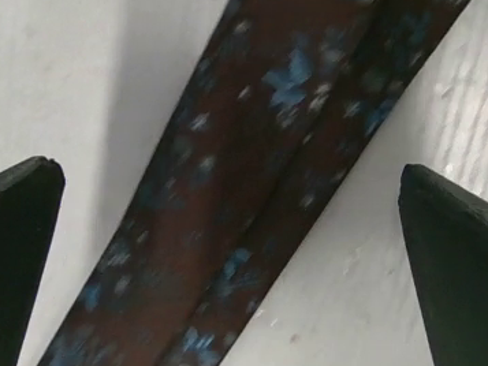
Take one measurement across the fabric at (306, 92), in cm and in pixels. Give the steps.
Actual size ~ 5.4 cm
Edges: (216, 30), (370, 136)
Apparent size = sqrt((370 - 216)**2 + (136 - 30)**2) = 187 px
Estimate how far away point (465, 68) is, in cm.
16.8
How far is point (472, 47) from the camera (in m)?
0.17
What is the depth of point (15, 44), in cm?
18.4
